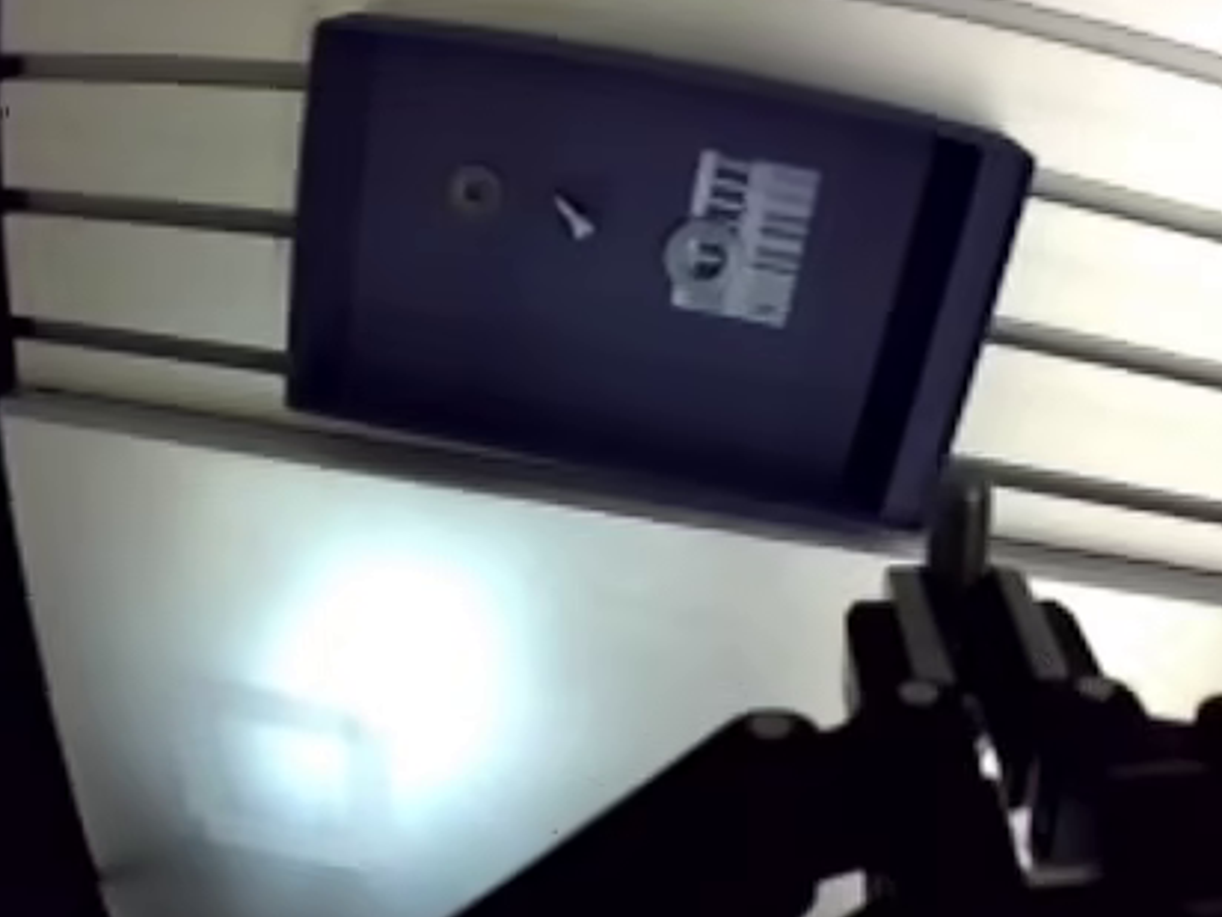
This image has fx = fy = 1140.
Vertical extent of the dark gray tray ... 2.6 centimetres
